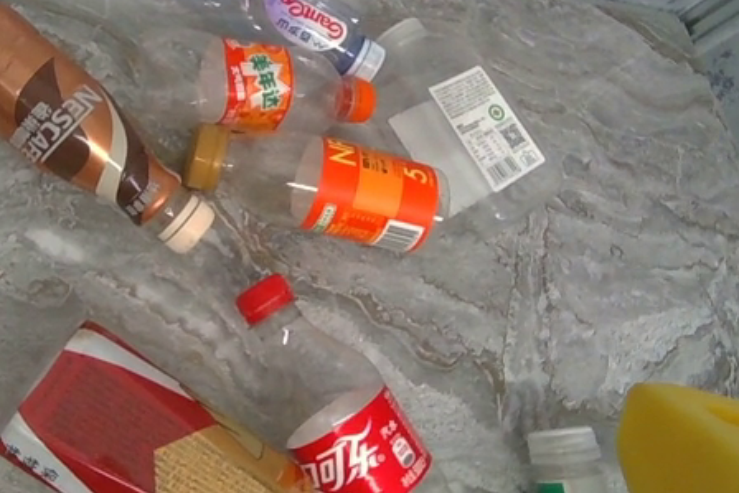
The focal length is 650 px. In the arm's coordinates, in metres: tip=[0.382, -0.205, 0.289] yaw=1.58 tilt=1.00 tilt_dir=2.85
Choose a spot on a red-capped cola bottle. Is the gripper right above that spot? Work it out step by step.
Red-capped cola bottle: at (358, 449)
Going straight down, the gripper lands at: (91, 483)
Offset right in the image ≈ 0.125 m
Offset up in the image ≈ 0.018 m
Image right, in the arm's axes = (cos(yaw), sin(yaw)) = (cos(1.58), sin(1.58)) = (-0.009, 1.000)
Image up, in the arm's axes = (-sin(yaw), cos(yaw)) = (-1.000, -0.009)
Move = offset right × image right + offset up × image up = 0.125 × (-0.009, 1.000) + 0.018 × (-1.000, -0.009) = (-0.019, 0.125) m
New position = tip + move = (0.382, -0.205) + (-0.019, 0.125) = (0.363, -0.080) m
Length of the move = √((-0.019)² + 0.125²) = 0.126 m
Lined up (within 0.02 m)? 0.126 ≥ 0.02, so no
